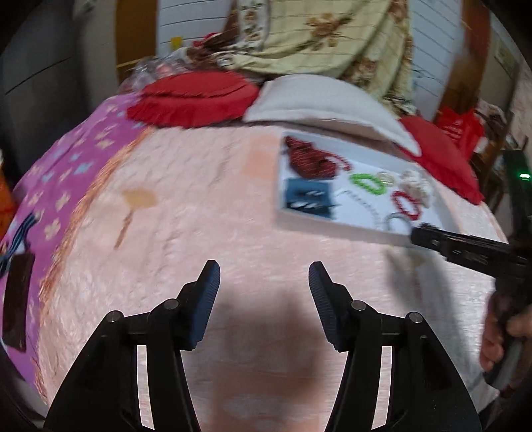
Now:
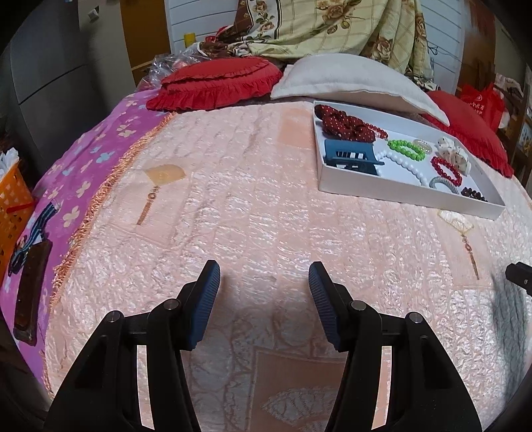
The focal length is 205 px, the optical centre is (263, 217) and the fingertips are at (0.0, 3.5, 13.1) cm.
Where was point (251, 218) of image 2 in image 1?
[213, 252]
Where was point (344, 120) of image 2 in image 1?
[311, 153]
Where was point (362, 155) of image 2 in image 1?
[320, 194]
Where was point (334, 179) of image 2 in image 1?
[289, 219]
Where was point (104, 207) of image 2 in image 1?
[83, 226]
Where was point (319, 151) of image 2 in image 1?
[279, 188]
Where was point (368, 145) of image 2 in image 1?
[328, 183]
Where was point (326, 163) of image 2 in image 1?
[284, 202]
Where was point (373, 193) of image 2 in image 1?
[325, 232]
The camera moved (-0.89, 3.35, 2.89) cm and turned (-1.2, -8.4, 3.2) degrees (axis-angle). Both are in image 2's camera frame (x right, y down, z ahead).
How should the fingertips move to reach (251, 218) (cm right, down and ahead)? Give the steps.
Same point in image 1: (213, 252)
Lens distortion: small
Without the rotation = (213, 252) rotated by (1.2, 8.4, -3.2) degrees = (246, 249)
Shift in y = 249 - 218 = 31 px
Pixels from centre = 249 - 217 = 32 px
Depth = (focal length * move down - pixels from centre * move ahead) / shift = (205 * 3.35 - 32 * 2.89) / 31 = (686.75 - 92.48) / 31 = 594.27 / 31 = 19.2 cm
Right of the camera = (x - centre x) * depth / focal length = (251 - 263) * 19.2 / 205 = -1.1 cm
Down from the camera = (y - centre y) * depth / focal length = (218 - 217) * 19.2 / 205 = 0.1 cm
Offset = (right, down, depth) - fingertips = (-1.1, 0.1, 19.2) - (0.0, 3.5, 13.1) = (-1.1, -3.4, 6.1) cm
Between the fingers? no
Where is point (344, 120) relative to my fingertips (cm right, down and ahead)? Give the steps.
Same point in image 1: (311, 153)
Lens distortion: too large to triangulate
Estimated depth ~ 27.2 cm
Right of the camera ~ 12.5 cm
Down from the camera ~ -15.0 cm
Offset = (right, down, depth) - fingertips = (12.5, -15.0, 27.2) - (0.0, 3.5, 13.1) = (12.5, -18.5, 14.1) cm
Between the fingers? no
